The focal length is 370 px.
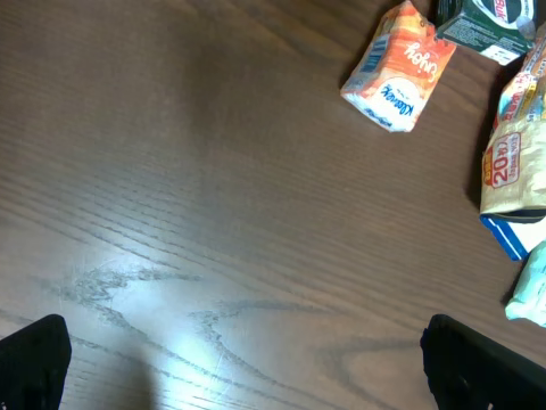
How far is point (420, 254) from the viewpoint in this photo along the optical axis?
0.317m

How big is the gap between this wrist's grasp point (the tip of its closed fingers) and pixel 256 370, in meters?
0.234

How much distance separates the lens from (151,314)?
280mm

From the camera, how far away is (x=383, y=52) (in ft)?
0.827

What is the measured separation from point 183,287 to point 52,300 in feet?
0.321

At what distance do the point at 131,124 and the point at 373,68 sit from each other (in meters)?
0.172

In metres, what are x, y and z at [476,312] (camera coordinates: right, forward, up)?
(0.177, 0.337, -0.094)

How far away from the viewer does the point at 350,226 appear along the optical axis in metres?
0.301

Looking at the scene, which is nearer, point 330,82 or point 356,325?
point 330,82

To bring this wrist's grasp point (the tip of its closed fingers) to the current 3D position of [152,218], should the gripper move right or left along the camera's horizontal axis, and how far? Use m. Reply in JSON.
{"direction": "left", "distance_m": 0.081}

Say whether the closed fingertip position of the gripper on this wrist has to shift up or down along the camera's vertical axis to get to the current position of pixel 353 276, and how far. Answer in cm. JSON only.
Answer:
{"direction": "down", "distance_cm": 2.4}

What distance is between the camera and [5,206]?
0.809 feet

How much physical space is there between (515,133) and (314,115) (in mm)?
141

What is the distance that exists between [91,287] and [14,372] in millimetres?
218

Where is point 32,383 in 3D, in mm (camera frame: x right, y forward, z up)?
(-53, 76, -39)

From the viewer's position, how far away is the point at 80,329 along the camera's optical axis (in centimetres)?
27.1

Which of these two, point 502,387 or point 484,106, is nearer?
point 502,387

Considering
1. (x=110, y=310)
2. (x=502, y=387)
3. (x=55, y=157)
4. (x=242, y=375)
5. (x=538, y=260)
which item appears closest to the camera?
(x=502, y=387)

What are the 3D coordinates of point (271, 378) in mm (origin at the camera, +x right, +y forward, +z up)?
(-2, 309, -145)

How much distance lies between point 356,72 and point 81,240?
0.770 feet

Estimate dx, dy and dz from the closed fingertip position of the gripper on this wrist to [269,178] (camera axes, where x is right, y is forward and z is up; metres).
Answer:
(0.005, 0.187, 0.054)

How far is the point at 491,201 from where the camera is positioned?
27.8 centimetres

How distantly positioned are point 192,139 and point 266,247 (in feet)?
0.328

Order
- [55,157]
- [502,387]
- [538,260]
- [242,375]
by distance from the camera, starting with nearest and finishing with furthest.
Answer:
[502,387], [55,157], [242,375], [538,260]

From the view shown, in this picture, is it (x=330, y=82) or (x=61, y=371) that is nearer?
(x=61, y=371)

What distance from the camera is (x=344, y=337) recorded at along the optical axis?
31.6 centimetres

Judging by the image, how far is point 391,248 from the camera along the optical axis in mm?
311
